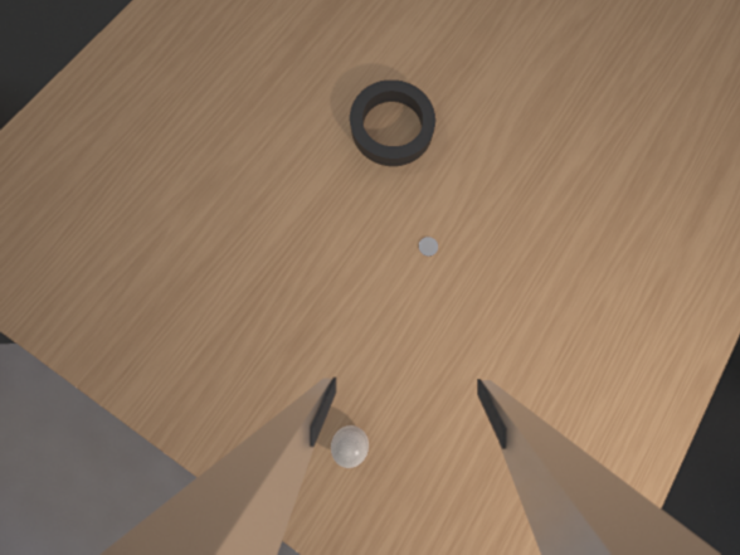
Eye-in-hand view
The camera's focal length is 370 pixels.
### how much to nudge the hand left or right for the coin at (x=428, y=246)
right by 30 mm

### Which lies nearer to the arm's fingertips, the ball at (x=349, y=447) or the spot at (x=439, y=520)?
the ball at (x=349, y=447)

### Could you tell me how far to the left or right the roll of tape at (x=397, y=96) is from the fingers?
left by 9 mm

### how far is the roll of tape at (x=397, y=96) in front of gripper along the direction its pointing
353 mm

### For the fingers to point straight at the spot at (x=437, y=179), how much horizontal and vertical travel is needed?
right by 43 mm and up by 125 mm

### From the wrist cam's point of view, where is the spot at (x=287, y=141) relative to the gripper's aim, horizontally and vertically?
left by 149 mm and up by 173 mm

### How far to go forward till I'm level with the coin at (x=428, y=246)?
318 mm

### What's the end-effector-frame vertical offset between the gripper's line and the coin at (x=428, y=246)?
up by 40 mm

